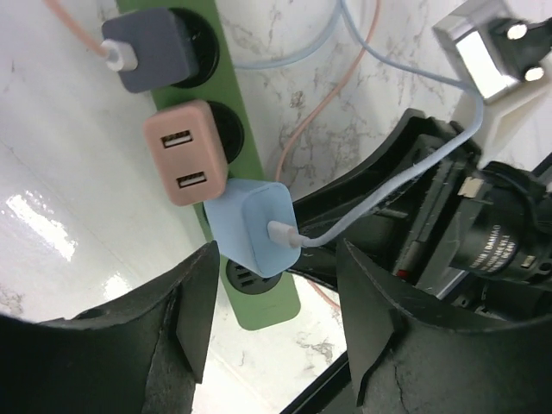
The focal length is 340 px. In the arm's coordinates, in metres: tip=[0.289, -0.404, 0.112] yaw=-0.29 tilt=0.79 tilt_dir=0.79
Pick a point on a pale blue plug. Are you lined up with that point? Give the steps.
Pale blue plug: pixel (240, 215)
Spot straight below the gripper: (218, 210)
Error right in the image ≈ -0.013 m, after correcting for the viewing angle (in raw pixels, the point is right of the landing spot)
Error up in the image ≈ 0.016 m
Image right, in the arm's axes = (cos(yaw), sin(yaw)) = (cos(-0.29), sin(-0.29)) = (0.958, -0.286)
Image up, in the arm's axes = (-sin(yaw), cos(yaw)) = (0.286, 0.958)
Move = error right × image right + error up × image up = -0.013 × (0.958, -0.286) + 0.016 × (0.286, 0.958) = (-0.008, 0.019) m
Target = tip + move = (0.289, -0.404) + (-0.008, 0.019) = (0.281, -0.385) m
Distance to move = √((-0.008)² + 0.019²) = 0.021 m
Lined up (within 0.02 m)? 0.021 ≥ 0.02, so no
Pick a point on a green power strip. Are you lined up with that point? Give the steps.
Green power strip: pixel (274, 306)
Spot straight below the gripper: (218, 210)
Error right in the image ≈ 0.029 m
Error up in the image ≈ -0.067 m
Image right, in the arm's axes = (cos(yaw), sin(yaw)) = (cos(-0.29), sin(-0.29)) = (0.958, -0.286)
Image up, in the arm's axes = (-sin(yaw), cos(yaw)) = (0.286, 0.958)
Move = error right × image right + error up × image up = 0.029 × (0.958, -0.286) + (-0.067) × (0.286, 0.958) = (0.009, -0.072) m
Target = tip + move = (0.289, -0.404) + (0.009, -0.072) = (0.298, -0.476) m
Distance to move = √(0.009² + (-0.072)²) = 0.073 m
Lined up (within 0.02 m)? 0.073 ≥ 0.02, so no
